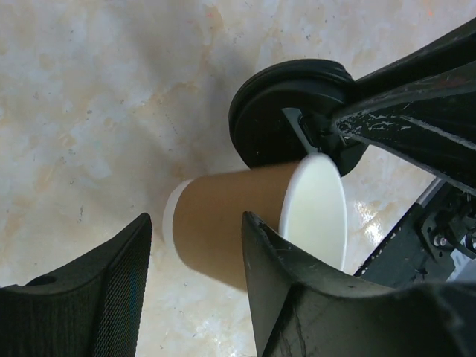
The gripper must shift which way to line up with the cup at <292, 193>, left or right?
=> Right.
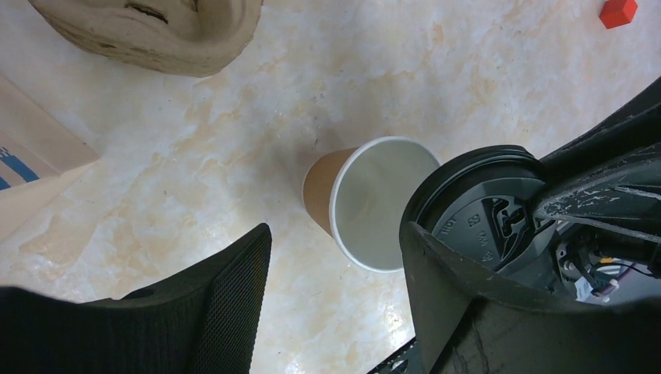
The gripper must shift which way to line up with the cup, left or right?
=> Right.
